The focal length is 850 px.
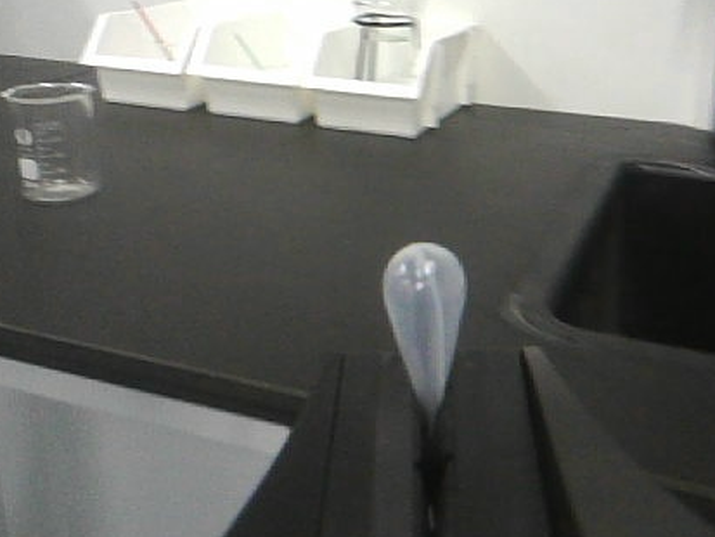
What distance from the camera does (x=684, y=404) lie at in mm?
500

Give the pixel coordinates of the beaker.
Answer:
[52,142]

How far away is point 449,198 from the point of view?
82.6 centimetres

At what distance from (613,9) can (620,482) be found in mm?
1083

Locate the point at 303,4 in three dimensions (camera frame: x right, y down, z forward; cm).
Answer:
(-8.0, -39.0, 124.4)

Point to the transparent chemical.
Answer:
(423,309)

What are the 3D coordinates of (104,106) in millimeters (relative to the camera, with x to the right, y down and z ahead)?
(-335, -217, 1160)

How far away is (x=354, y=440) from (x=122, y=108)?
111.8cm

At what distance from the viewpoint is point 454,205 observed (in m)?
0.81

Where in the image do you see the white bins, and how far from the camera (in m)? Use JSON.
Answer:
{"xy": [269, 84], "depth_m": 1.054}

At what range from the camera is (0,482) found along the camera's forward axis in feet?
4.30

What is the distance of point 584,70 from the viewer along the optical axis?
1.11 meters

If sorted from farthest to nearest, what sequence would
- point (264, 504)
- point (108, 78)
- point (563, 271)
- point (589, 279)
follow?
point (108, 78)
point (589, 279)
point (563, 271)
point (264, 504)

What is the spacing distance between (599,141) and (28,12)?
98.8cm

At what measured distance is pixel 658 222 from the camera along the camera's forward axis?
2.953 ft

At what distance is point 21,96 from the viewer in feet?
2.67

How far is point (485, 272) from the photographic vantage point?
26.44 inches

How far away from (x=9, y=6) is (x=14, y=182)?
0.73m

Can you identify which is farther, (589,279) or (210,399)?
(589,279)

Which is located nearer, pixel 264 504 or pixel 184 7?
pixel 264 504
